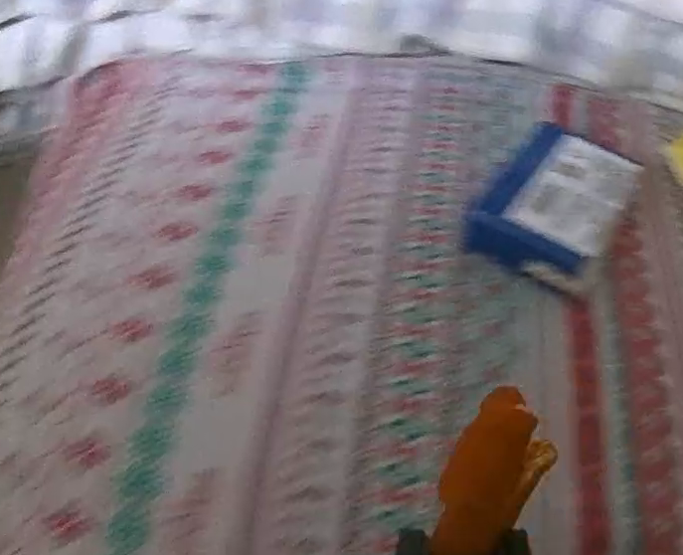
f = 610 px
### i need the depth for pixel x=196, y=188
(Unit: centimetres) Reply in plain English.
About 30.1 cm.

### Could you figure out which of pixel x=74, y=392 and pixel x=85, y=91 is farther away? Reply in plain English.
pixel x=85, y=91

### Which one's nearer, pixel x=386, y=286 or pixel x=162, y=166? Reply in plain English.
Pretty sure it's pixel x=386, y=286.

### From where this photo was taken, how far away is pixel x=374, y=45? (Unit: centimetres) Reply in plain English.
Around 32.3 cm.

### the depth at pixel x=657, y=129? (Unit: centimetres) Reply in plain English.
Depth: 33.7 cm.

